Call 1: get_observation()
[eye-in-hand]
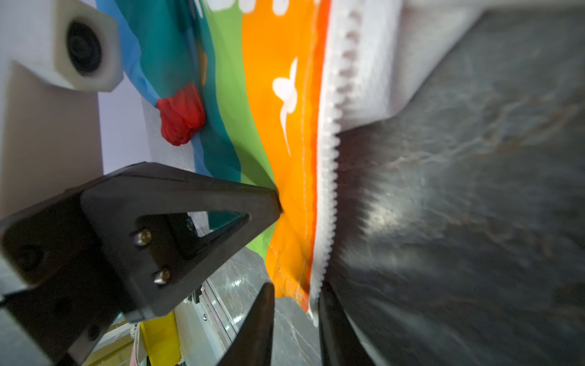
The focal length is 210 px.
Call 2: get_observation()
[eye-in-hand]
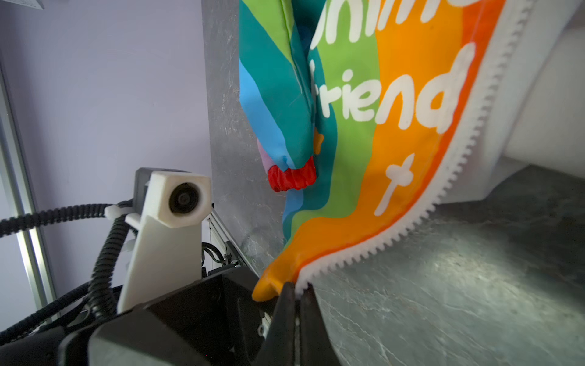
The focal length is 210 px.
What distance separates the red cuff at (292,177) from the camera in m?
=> The camera is 0.166m from the red cuff at (292,177).
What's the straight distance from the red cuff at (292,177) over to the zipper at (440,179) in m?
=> Around 0.100m.
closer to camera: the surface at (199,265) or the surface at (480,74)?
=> Pretty sure it's the surface at (480,74).
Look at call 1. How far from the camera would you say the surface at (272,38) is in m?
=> Looks like 0.067m.
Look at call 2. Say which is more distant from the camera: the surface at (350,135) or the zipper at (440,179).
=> I'd go with the surface at (350,135).
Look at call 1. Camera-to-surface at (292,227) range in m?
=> Roughly 0.100m from the viewpoint.
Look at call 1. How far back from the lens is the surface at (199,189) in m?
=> Estimated at 0.097m.
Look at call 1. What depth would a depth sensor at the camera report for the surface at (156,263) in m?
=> That's 0.097m.
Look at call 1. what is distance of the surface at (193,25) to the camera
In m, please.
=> About 0.105m.
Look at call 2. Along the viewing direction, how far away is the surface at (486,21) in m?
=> About 0.074m.
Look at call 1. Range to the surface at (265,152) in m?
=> That's 0.096m.
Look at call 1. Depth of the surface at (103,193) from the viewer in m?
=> 0.084m, roughly.
